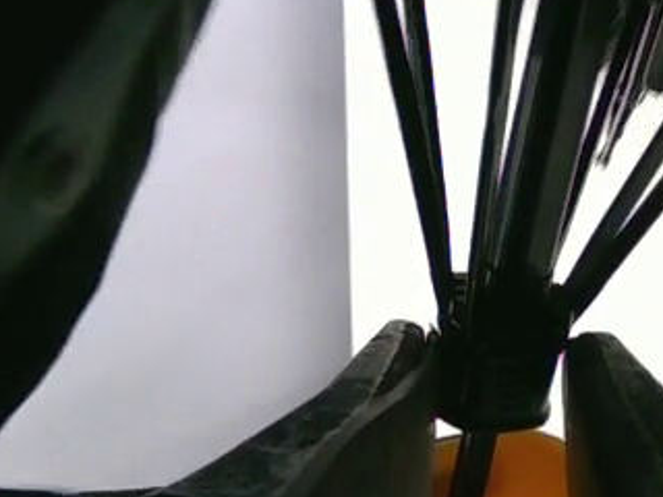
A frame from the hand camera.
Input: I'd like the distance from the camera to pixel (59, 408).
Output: That's 65.5cm.
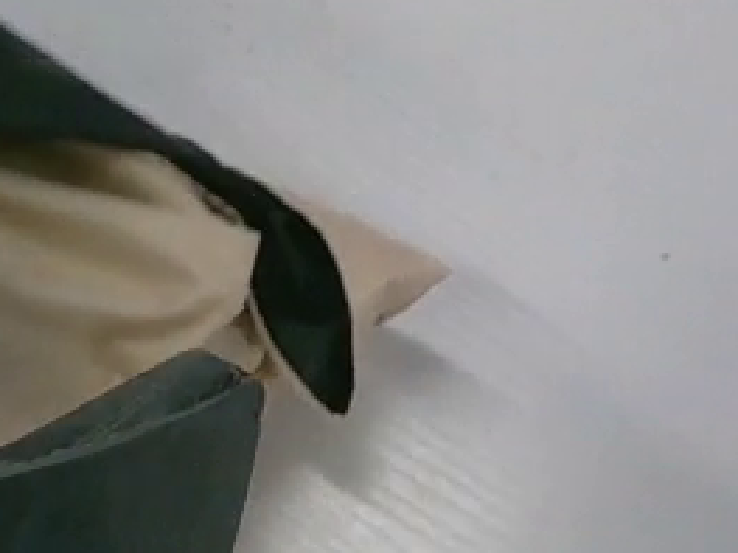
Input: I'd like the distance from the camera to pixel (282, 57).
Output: That's 40.0cm.
